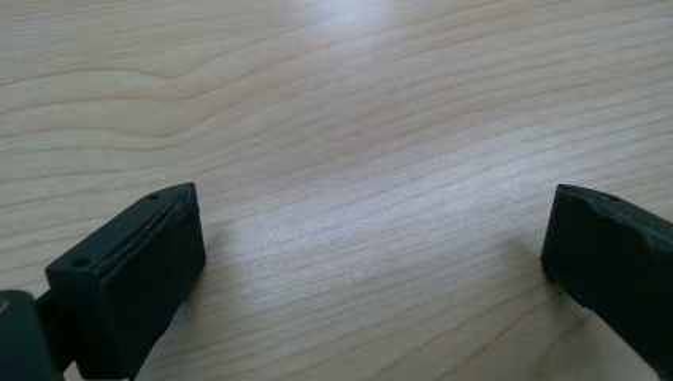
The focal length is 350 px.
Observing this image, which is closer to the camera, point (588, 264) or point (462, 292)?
point (588, 264)

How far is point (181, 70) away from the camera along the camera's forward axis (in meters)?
0.125

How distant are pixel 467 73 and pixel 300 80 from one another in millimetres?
59

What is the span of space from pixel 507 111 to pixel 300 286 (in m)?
0.088

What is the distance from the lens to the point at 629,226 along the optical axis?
62 mm

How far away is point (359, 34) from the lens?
0.131 meters

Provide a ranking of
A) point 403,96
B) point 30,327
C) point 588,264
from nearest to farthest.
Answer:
point 30,327 → point 588,264 → point 403,96

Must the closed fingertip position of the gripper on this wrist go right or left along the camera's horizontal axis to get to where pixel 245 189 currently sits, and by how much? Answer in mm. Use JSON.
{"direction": "left", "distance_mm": 38}

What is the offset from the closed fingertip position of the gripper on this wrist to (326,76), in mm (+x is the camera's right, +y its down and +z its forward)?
(-14, -42, 11)

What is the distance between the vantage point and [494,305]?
91mm

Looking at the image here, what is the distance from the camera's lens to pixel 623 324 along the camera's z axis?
0.214ft

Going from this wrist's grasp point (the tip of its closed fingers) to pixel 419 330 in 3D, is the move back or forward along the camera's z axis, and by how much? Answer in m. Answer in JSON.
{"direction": "back", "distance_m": 0.022}

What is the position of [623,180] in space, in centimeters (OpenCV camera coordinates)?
(8.8, -0.3, 10.5)

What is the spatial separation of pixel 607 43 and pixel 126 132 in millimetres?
175

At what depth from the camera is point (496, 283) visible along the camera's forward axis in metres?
0.093

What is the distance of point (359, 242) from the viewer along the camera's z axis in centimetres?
9.9

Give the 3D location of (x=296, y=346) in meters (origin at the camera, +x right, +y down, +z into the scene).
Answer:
(-0.010, 0.040, 0.088)

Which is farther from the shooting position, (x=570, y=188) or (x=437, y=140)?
(x=437, y=140)

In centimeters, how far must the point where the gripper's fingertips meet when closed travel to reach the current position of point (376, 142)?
1.8

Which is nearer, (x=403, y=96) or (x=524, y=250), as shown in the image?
(x=524, y=250)

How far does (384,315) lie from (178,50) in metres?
0.118

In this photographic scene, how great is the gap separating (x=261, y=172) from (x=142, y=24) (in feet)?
0.275

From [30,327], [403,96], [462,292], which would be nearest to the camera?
[30,327]

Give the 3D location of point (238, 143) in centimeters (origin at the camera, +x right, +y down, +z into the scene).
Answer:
(-3.2, -1.5, 11.2)

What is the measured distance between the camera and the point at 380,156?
11.0 cm

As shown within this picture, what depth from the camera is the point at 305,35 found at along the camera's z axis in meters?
0.131

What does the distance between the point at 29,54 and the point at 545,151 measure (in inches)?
7.36
